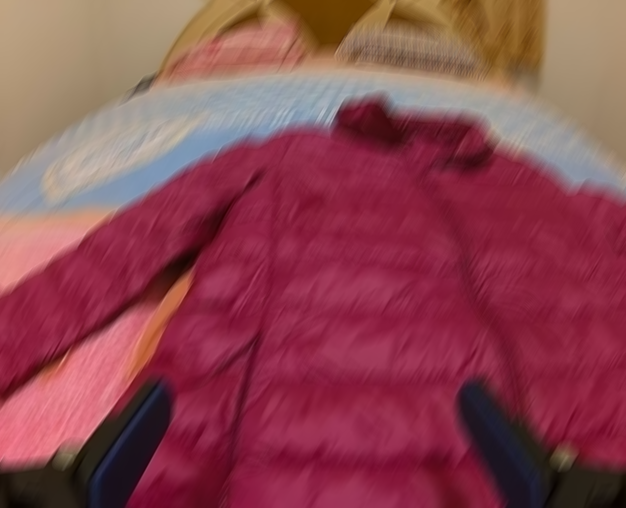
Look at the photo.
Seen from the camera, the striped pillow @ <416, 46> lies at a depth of 49.7 inches.
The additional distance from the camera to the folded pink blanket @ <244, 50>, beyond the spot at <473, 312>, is 40.6 inches.
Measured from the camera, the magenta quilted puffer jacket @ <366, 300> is 8.8 inches away.
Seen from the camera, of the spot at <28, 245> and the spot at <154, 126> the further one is the spot at <154, 126>.
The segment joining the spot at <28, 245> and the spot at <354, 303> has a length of 16.9 inches.
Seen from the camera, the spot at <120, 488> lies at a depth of 2.3 inches.
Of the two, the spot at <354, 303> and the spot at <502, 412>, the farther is the spot at <354, 303>.
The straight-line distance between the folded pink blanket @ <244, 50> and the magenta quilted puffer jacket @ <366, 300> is 55.0 inches.
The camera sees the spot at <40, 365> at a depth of 7.9 inches.
